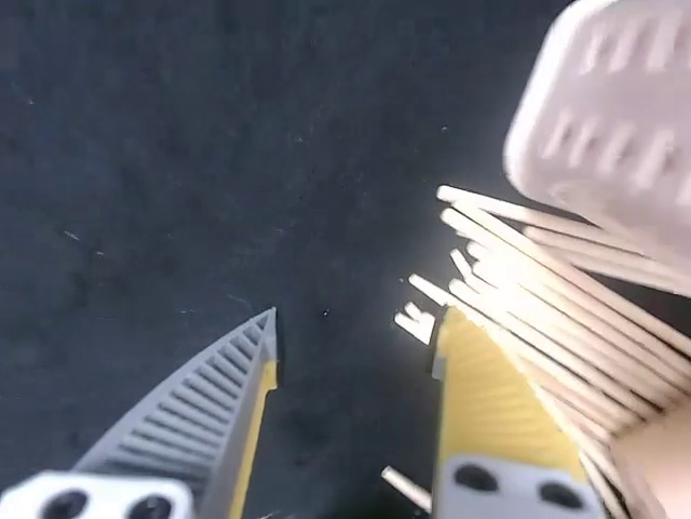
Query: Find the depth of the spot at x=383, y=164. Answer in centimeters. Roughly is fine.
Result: 19 cm
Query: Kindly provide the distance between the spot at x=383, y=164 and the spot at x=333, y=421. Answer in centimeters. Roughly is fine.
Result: 12 cm
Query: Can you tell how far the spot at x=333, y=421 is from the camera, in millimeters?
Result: 222 mm
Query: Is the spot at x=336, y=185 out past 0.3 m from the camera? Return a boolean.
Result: false
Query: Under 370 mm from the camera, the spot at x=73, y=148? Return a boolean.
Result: true
